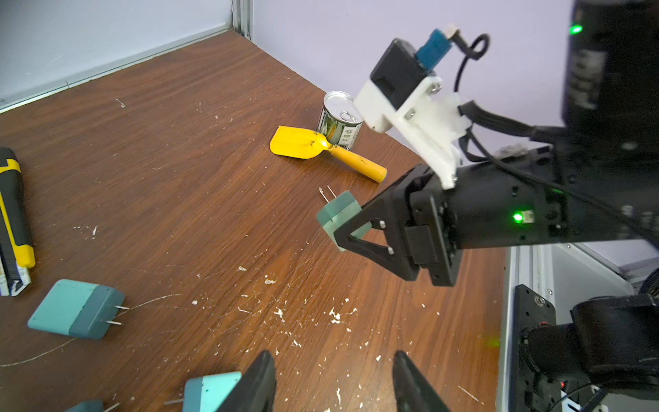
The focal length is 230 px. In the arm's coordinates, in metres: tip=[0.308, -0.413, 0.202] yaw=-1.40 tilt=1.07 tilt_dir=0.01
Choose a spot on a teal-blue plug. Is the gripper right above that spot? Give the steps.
Teal-blue plug: at (79, 308)
Spot straight below the gripper: (282, 374)
Gap right in the picture ≈ -0.182 m
Gap up in the picture ≈ 0.044 m
Picture right, in the arm's axes = (cos(yaw), sin(yaw)) = (cos(-1.40), sin(-1.40)) = (0.170, -0.985)
Picture up, in the arm's axes = (-sin(yaw), cos(yaw)) = (0.985, 0.170)
Move = gap right * picture right + gap up * picture up = -0.182 * (0.170, -0.985) + 0.044 * (0.985, 0.170) = (0.012, 0.187) m
Target = tip + move = (0.308, -0.413) + (0.012, 0.187) = (0.320, -0.226) m
Length of the move = sqrt(0.012^2 + 0.187^2) = 0.187 m
Lined up (within 0.02 m)? 0.187 >= 0.02, so no
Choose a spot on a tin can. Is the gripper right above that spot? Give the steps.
Tin can: at (339, 123)
Spot straight below the gripper: (282, 374)
Gap right in the picture ≈ 0.050 m
Gap up in the picture ≈ 0.319 m
Picture right, in the arm's axes = (cos(yaw), sin(yaw)) = (cos(-1.40), sin(-1.40)) = (0.170, -0.985)
Picture up, in the arm's axes = (-sin(yaw), cos(yaw)) = (0.985, 0.170)
Move = gap right * picture right + gap up * picture up = 0.050 * (0.170, -0.985) + 0.319 * (0.985, 0.170) = (0.323, 0.005) m
Target = tip + move = (0.308, -0.413) + (0.323, 0.005) = (0.631, -0.408) m
Length of the move = sqrt(0.323^2 + 0.005^2) = 0.323 m
Lined up (within 0.02 m)? 0.323 >= 0.02, so no
